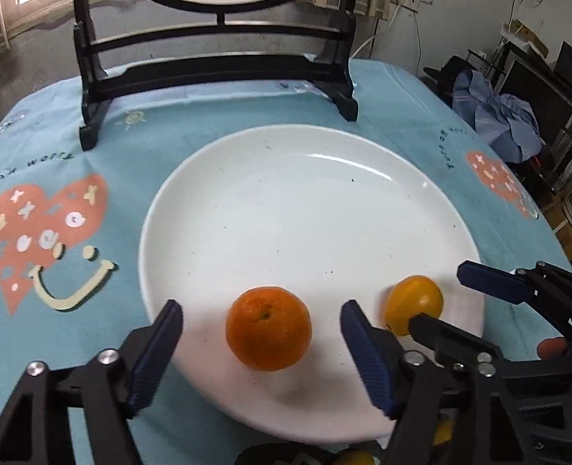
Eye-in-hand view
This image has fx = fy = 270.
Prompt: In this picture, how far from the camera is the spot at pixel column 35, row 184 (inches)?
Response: Approx. 7.2 in.

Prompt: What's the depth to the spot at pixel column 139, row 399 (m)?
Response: Approx. 0.058 m.

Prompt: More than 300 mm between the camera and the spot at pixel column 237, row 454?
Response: No.

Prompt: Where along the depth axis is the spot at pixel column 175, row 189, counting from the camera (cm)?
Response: Approx. 18.1 cm.

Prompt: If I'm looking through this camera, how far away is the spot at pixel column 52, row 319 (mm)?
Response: Approx. 129 mm.

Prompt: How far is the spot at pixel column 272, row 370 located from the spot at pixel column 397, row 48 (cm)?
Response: Approx. 126.7 cm.

